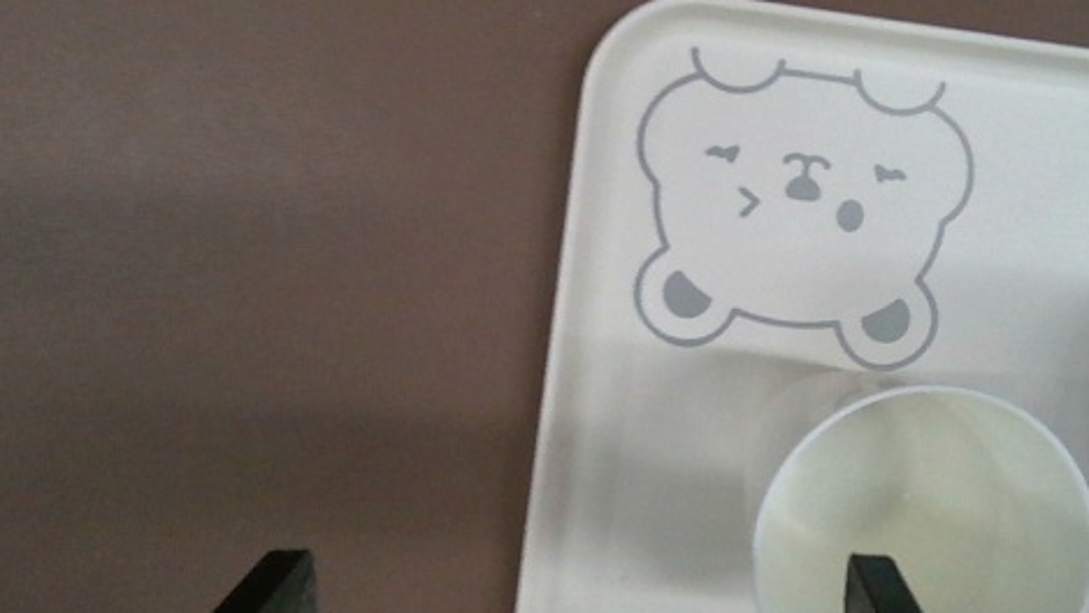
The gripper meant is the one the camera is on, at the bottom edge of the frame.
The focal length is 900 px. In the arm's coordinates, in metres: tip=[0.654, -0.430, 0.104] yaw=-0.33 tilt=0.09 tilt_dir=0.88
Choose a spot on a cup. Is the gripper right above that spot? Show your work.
Cup: pixel (925, 521)
Where the gripper would land: (592, 464)
Offset right in the picture: about 0.099 m
Offset up in the picture: about -0.017 m
Picture right, in the arm's axes = (cos(yaw), sin(yaw)) = (cos(-0.33), sin(-0.33)) = (0.946, -0.324)
Picture up, in the arm's axes = (-sin(yaw), cos(yaw)) = (0.324, 0.946)
Move = offset right * picture right + offset up * picture up = 0.099 * (0.946, -0.324) + (-0.017) * (0.324, 0.946) = (0.088, -0.048) m
Target = tip + move = (0.654, -0.430) + (0.088, -0.048) = (0.742, -0.478) m
Length of the move = sqrt(0.088^2 + (-0.048)^2) = 0.100 m
Lined up (within 0.02 m)? 0.100 >= 0.02, so no
